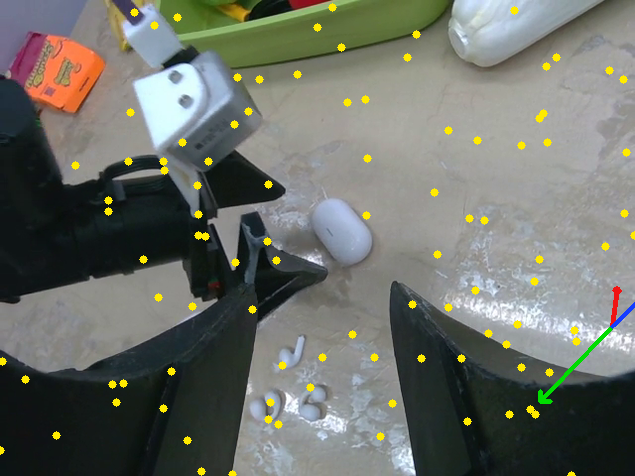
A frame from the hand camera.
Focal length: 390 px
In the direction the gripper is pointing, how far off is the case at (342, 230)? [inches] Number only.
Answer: 5.7
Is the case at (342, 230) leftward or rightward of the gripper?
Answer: right
